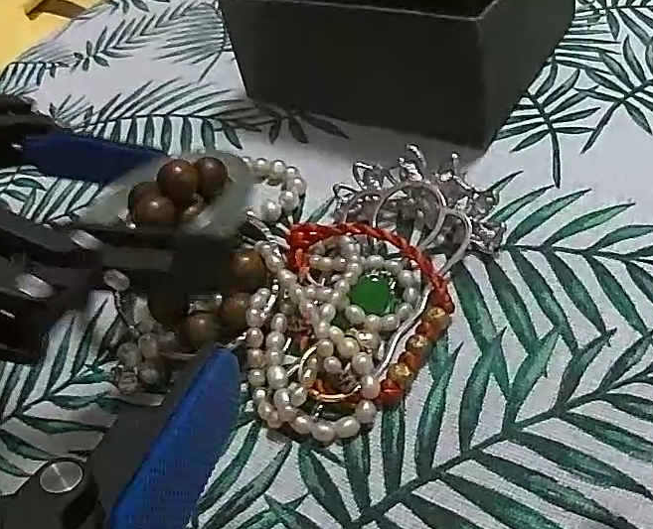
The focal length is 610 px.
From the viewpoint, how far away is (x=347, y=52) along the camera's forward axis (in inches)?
9.18

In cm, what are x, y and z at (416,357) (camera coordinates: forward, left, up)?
(17.1, -2.5, -2.7)

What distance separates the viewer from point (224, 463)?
165 millimetres

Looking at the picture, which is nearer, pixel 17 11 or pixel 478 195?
pixel 478 195

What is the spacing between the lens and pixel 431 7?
0.322m

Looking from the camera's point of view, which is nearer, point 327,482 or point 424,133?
point 327,482

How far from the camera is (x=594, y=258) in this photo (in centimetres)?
18.3

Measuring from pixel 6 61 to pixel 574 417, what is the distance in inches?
27.16

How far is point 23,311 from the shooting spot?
0.404 feet

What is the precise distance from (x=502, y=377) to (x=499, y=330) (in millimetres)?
17

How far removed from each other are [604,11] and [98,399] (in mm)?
313

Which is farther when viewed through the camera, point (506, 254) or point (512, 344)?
point (506, 254)

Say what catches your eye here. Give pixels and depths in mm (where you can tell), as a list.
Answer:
- red cord bracelet (354,233)
- open black box (384,79): 234 mm
- bangle (241,188)
- green stone (376,295): 181 mm

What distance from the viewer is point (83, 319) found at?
21.6 cm

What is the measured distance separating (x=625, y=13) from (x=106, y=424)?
1.053 ft

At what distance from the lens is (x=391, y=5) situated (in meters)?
0.336

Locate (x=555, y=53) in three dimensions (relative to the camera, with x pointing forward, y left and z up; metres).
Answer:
(0.273, -0.111, 0.104)

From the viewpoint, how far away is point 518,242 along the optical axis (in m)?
0.196
